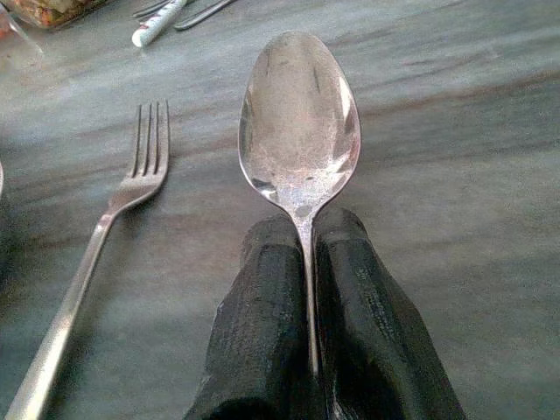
From this vantage point, how far off is the spot at [312, 232]? 101 mm
Would the spot at [522, 63] be farther from the viewpoint than the spot at [543, 370]? Write 1 for yes and 0 for no. 1
From the camera, how far is the polished steel spoon @ [299, 122]? Answer missing if you can't see it. 122 mm
